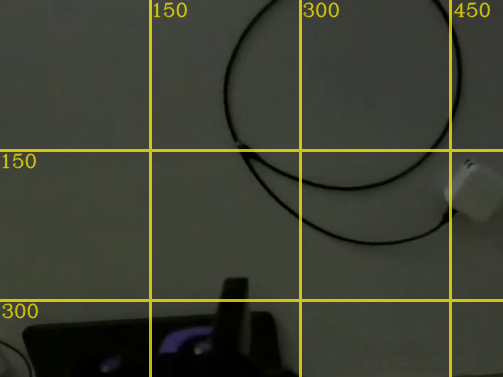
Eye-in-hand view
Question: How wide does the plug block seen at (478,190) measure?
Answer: Something like 5 cm.

